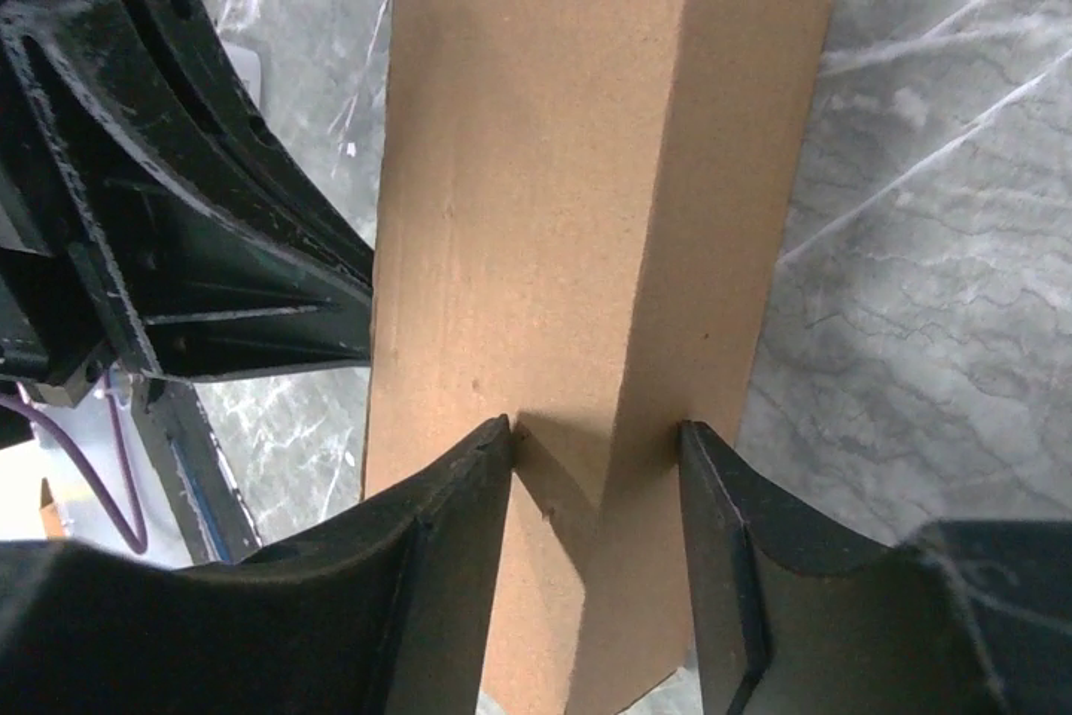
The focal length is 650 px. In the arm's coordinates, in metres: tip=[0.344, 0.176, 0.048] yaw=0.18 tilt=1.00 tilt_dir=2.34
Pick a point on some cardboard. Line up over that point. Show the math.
Cardboard: at (594, 119)
Where the gripper would land: (597, 435)
Offset right in the image ≈ 0.014 m
Offset up in the image ≈ 0.066 m
Image right, in the arm's axes = (cos(yaw), sin(yaw)) = (cos(0.18), sin(0.18)) = (0.984, 0.179)
Image up, in the arm's axes = (-sin(yaw), cos(yaw)) = (-0.179, 0.984)
Move = offset right * image right + offset up * image up = 0.014 * (0.984, 0.179) + 0.066 * (-0.179, 0.984) = (0.002, 0.067) m
New position = tip + move = (0.344, 0.176) + (0.002, 0.067) = (0.346, 0.243) m
Length of the move = sqrt(0.002^2 + 0.067^2) = 0.067 m
Lined up to begin with (within 0.02 m)? 0.067 >= 0.02, so no
